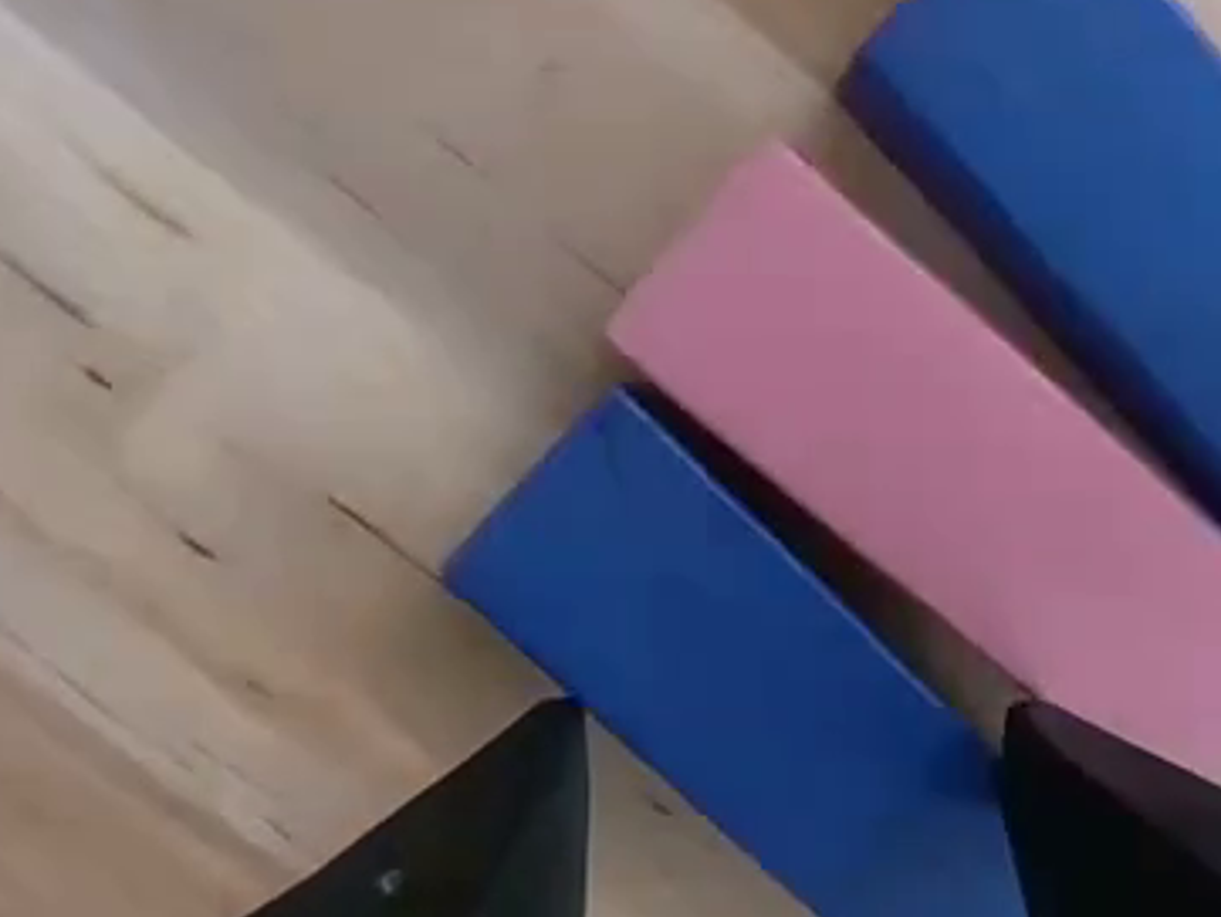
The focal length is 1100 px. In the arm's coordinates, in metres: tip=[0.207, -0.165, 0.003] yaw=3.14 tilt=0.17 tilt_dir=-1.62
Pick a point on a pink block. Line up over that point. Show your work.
Pink block: pixel (962, 492)
Going straight down, the gripper lands at: (835, 746)
Gap right in the image: about 0.012 m
Gap up in the image: about 0.026 m
Image right, in the arm's axes = (cos(yaw), sin(yaw)) = (cos(3.14), sin(3.14)) = (-1.000, 0.002)
Image up, in the arm's axes = (-sin(yaw), cos(yaw)) = (-0.002, -1.000)
Move = gap right * image right + gap up * image up = 0.012 * (-1.000, 0.002) + 0.026 * (-0.002, -1.000) = (-0.012, -0.026) m
Target = tip + move = (0.207, -0.165) + (-0.012, -0.026) = (0.195, -0.191) m
Distance to move = sqrt((-0.012)^2 + (-0.026)^2) = 0.029 m
Lined up to begin with (within 0.02 m)? 0.029 >= 0.02, so no
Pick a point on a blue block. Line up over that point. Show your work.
Blue block: pixel (759, 763)
Going straight down, the gripper lands at: (835, 746)
Gap right in the image: about -0.007 m
Gap up in the image: about -0.001 m
Image right, in the arm's axes = (cos(yaw), sin(yaw)) = (cos(3.14), sin(3.14)) = (-1.000, 0.002)
Image up, in the arm's axes = (-sin(yaw), cos(yaw)) = (-0.002, -1.000)
Move = gap right * image right + gap up * image up = -0.007 * (-1.000, 0.002) + (-0.001) * (-0.002, -1.000) = (0.007, 0.001) m
Target = tip + move = (0.207, -0.165) + (0.007, 0.001) = (0.214, -0.164) m
Distance to move = sqrt(0.007^2 + 0.001^2) = 0.007 m
Lined up to begin with (within 0.02 m)? 0.007 < 0.02, so yes
